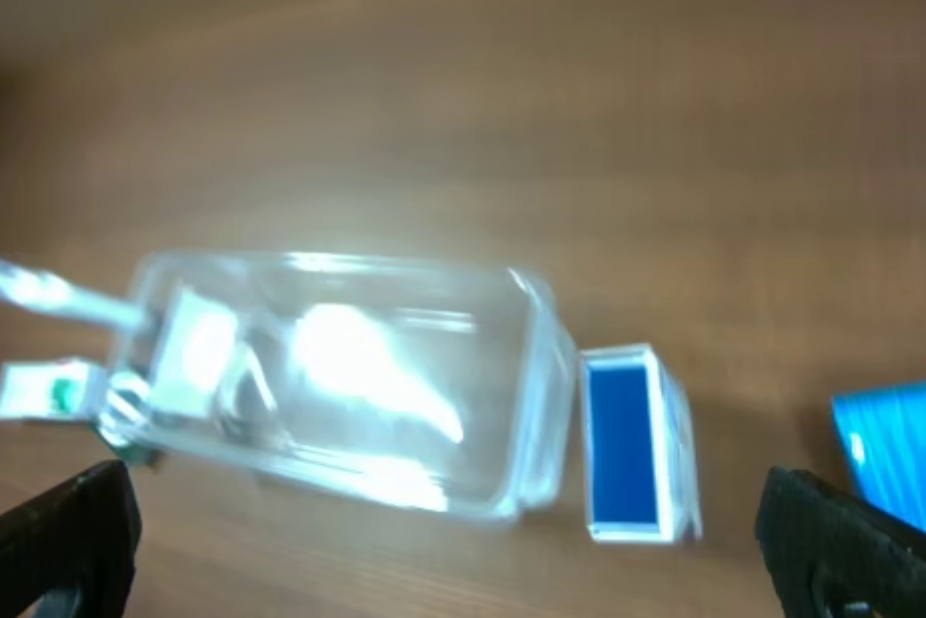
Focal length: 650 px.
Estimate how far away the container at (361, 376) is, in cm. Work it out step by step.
Physical size ≈ 17.8 cm
Edges: (324, 489), (360, 257)
Size in the image = √((360 - 324)² + (489 - 257)²) = 235 px
Depth = focal length × physical size / size in the image = 650 × 17.8 / 235 = 49.2 cm
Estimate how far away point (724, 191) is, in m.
0.423
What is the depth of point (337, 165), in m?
0.577
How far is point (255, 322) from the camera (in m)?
0.552
